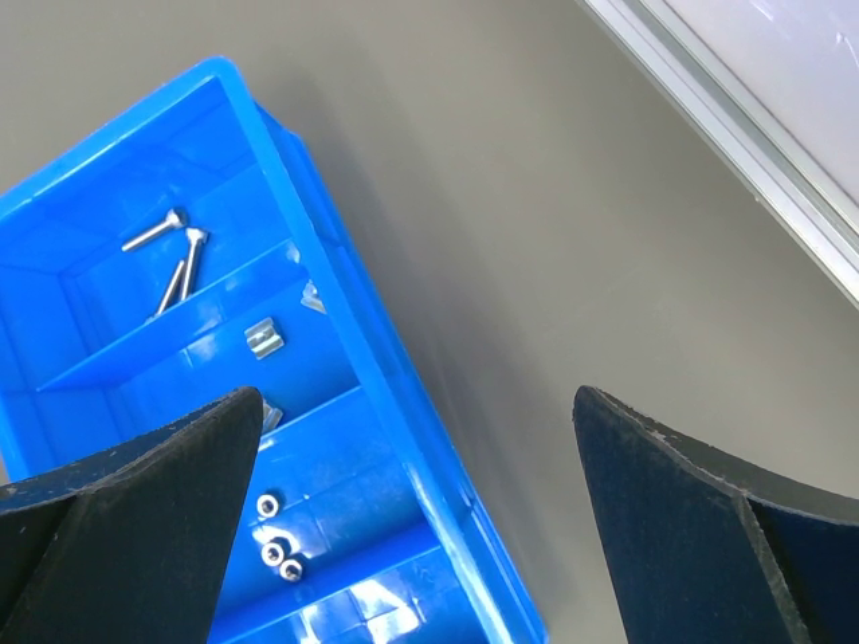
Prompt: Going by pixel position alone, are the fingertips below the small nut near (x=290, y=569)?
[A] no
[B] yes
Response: [A]

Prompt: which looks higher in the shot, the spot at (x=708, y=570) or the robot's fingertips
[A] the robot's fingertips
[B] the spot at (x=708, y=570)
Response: [A]

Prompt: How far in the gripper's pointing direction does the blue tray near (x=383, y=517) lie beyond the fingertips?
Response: 31 millimetres

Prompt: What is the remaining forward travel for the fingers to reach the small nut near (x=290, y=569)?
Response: 10 millimetres

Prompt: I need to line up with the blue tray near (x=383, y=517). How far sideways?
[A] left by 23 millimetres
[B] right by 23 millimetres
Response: [A]

